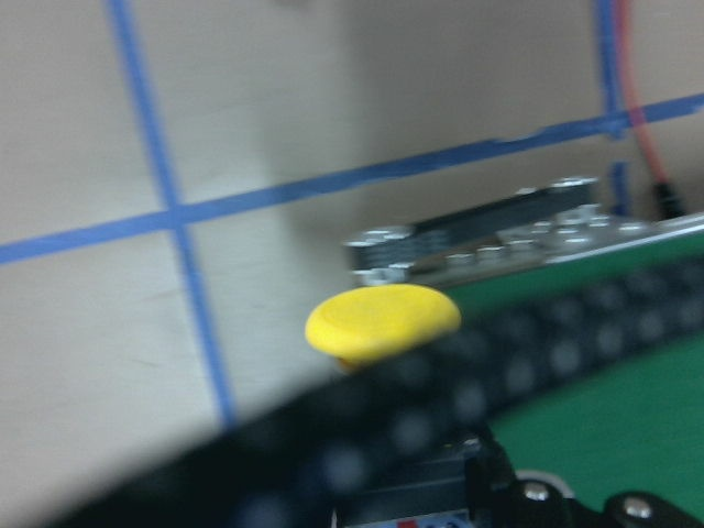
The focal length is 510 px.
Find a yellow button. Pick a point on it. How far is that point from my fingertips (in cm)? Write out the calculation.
Where the fingertips would meet: pixel (394, 449), depth ≈ 16.0 cm
Yellow button: pixel (363, 325), depth ≈ 16.0 cm
Ahead = object depth − fingertip depth = 16.0 − 16.0 = 0.0 cm
Right of the fingertips ≈ -1.0 cm
Down from the fingertips ≈ -3.9 cm
Straight-line distance = √(ahead² + right² + down²) = √(0.0² + (-1.0)² + (-3.9)²) = 4.0 cm
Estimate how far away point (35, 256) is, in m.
0.269
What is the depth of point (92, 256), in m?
0.271
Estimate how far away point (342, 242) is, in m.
0.281
